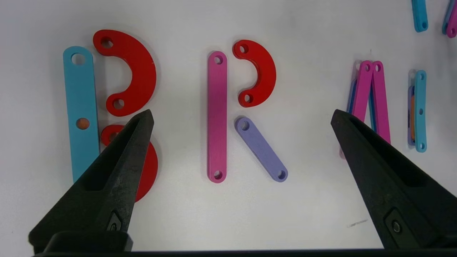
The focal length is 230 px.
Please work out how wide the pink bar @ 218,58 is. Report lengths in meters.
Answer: About 0.019 m across.
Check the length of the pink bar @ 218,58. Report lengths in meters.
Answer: Approximately 0.129 m.
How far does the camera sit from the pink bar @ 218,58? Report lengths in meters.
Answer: It's roughly 0.230 m from the lens.
